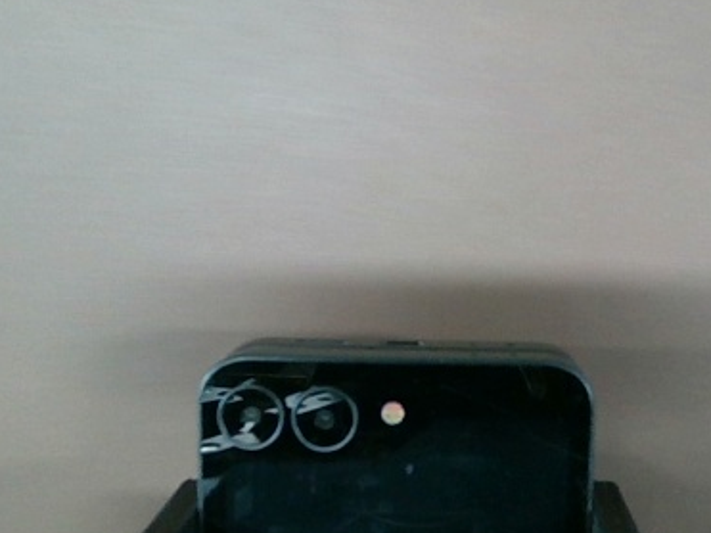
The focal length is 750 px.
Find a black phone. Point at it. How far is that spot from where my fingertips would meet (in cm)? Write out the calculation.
Where the fingertips would meet: pixel (400, 509), depth ≈ 16.4 cm
Black phone: pixel (395, 489), depth ≈ 13.0 cm
Forward = object depth - fingertip depth = 13.0 - 16.4 = -3.4 cm
Right of the fingertips ≈ 0.1 cm
Down from the fingertips ≈ -1.6 cm
Total distance = sqrt(forward^2 + right^2 + down^2) = sqrt((-3.4)^2 + 0.1^2 + (-1.6)^2) = 3.8 cm
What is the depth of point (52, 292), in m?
0.174
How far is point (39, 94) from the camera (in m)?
0.171
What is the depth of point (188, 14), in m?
0.173
